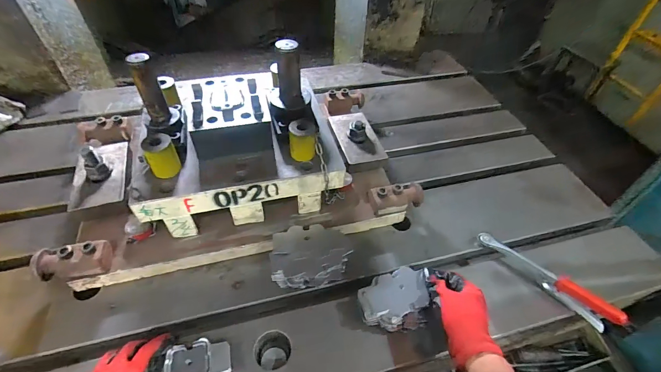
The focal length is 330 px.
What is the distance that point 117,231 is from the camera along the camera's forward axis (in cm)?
55.4

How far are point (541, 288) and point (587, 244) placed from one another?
24.2cm

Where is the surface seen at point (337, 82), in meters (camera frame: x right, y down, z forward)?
(0.023, -0.314, 1.006)

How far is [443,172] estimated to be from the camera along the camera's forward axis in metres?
0.819

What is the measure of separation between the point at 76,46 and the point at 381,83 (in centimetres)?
94.4

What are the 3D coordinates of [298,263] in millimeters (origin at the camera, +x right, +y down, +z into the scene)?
(-49, 118, 503)

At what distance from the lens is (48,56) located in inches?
34.36

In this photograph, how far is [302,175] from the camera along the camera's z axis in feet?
1.728

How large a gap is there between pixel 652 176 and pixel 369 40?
1722mm

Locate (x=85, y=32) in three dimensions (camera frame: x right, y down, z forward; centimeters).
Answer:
(-82.0, -51.4, 110.7)

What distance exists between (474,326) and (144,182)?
50.0cm

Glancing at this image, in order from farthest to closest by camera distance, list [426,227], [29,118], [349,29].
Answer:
[349,29] → [29,118] → [426,227]

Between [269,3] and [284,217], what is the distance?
166.9cm

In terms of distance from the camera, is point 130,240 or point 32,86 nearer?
point 130,240

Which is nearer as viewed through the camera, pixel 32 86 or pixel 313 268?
pixel 313 268

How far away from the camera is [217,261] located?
0.553m

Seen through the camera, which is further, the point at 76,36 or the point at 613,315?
the point at 76,36

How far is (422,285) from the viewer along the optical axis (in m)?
0.488

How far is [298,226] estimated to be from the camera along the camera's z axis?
55.9 cm

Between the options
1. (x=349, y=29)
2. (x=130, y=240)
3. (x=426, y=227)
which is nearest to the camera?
(x=130, y=240)

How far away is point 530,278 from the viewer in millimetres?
558

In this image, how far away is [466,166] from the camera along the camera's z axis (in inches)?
33.09

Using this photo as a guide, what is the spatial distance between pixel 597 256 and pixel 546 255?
10.9cm
